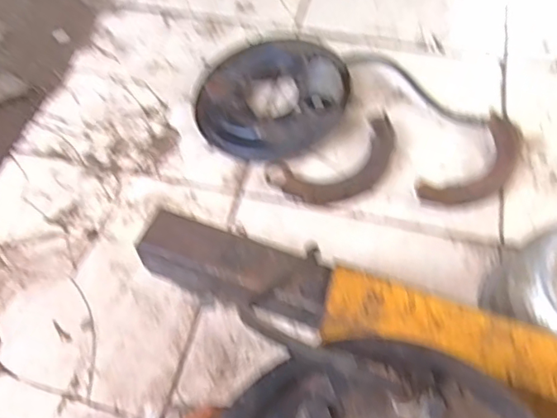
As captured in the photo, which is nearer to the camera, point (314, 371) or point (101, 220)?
point (314, 371)

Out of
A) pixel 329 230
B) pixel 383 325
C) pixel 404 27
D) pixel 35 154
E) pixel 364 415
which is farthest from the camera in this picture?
pixel 404 27

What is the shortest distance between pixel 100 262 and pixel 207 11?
57.5 cm

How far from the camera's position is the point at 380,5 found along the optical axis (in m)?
1.09

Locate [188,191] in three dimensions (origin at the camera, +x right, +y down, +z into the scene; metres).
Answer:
(-0.147, -0.029, 0.881)

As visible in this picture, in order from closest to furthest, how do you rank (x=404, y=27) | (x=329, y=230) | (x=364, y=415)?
(x=364, y=415), (x=329, y=230), (x=404, y=27)

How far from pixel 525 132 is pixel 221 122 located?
1.691ft

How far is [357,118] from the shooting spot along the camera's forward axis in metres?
0.92

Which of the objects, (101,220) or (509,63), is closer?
(101,220)

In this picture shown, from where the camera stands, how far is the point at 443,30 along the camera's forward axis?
1051 millimetres

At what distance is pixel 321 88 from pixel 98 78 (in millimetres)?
428

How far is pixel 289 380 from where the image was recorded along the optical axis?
389mm

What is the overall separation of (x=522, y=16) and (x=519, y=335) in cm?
76.2

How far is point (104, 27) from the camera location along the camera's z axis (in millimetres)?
1084

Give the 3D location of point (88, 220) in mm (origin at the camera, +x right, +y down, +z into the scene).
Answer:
(-296, 19, 849)

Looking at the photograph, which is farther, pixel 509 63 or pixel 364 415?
pixel 509 63

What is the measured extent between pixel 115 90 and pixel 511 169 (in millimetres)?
696

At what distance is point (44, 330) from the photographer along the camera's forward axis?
0.75 meters

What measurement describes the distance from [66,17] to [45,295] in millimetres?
608

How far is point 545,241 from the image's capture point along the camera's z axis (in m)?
0.68

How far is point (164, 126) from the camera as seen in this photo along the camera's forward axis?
0.95 metres

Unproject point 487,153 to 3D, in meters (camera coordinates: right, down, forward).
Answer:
(0.340, -0.091, 0.884)

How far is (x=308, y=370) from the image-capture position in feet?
1.29
